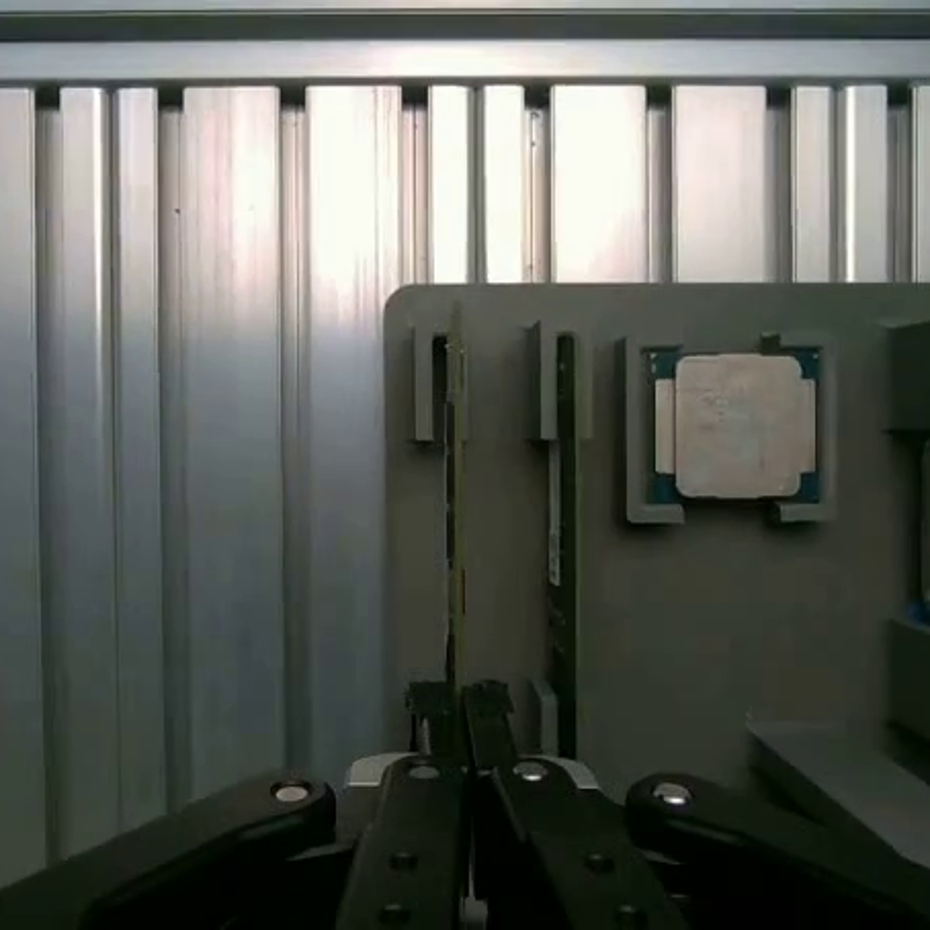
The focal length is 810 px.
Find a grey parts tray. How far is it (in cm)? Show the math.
Pixel: (726, 613)
Edges: (388, 538), (916, 538)
Size in the image = 916 - 388 = 528 px
Real size ≈ 16.8 cm
Distance from the camera = focal length × real size / size in the image = 810 × 16.8 / 528 = 25.8 cm
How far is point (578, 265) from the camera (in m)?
0.26
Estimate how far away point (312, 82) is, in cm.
26.4
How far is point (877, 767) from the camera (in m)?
0.23
